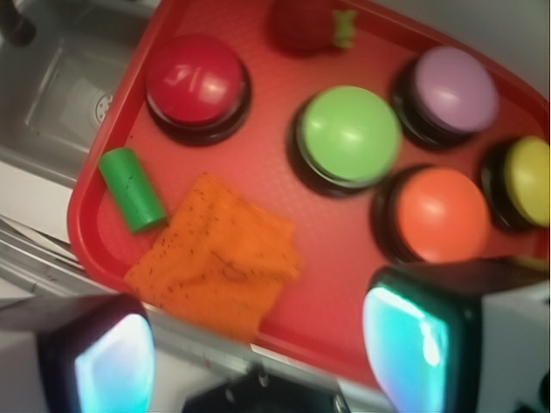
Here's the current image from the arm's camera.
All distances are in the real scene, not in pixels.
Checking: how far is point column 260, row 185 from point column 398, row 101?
Looks like 13.5 cm.
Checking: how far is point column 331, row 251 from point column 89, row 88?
Looks like 29.9 cm.
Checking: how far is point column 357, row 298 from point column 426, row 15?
Looks like 25.7 cm.
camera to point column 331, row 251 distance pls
I'd say 22.9 cm.
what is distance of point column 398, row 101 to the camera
About 23.2 cm from the camera.
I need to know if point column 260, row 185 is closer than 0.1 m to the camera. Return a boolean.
False
